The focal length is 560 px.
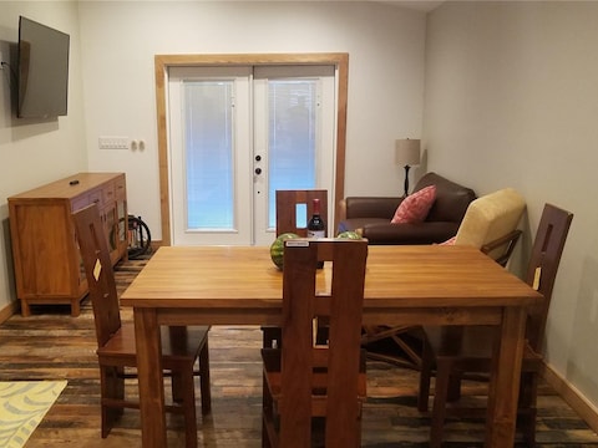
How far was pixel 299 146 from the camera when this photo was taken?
19.1 feet

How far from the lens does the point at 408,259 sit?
2.52 meters

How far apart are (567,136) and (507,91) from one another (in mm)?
859

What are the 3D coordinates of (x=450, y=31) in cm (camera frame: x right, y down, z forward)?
(131, -167, 492)

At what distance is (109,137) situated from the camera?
18.5 ft

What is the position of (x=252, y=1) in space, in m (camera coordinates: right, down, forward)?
(-0.46, -2.18, 5.44)

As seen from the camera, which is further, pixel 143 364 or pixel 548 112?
pixel 548 112

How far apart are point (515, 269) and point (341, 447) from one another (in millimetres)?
2140

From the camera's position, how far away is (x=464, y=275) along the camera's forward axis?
228 centimetres

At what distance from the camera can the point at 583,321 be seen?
2.77 m

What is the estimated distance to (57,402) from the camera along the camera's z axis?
9.17 ft

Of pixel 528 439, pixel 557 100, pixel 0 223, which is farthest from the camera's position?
pixel 0 223

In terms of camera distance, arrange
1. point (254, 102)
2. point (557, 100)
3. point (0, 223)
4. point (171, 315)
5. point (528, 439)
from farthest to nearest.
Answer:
point (254, 102) → point (0, 223) → point (557, 100) → point (528, 439) → point (171, 315)

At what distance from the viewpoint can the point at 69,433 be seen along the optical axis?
2.53 metres

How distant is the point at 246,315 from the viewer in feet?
6.61

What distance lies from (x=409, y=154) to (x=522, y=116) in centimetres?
206

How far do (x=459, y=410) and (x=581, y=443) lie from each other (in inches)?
24.4

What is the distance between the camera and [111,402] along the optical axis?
2.47m

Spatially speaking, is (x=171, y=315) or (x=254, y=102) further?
(x=254, y=102)

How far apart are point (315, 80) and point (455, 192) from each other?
7.16 feet

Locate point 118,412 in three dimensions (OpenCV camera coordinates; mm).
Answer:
(-886, 928, 2701)

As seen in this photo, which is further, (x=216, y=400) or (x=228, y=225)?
(x=228, y=225)

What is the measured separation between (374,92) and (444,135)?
97cm
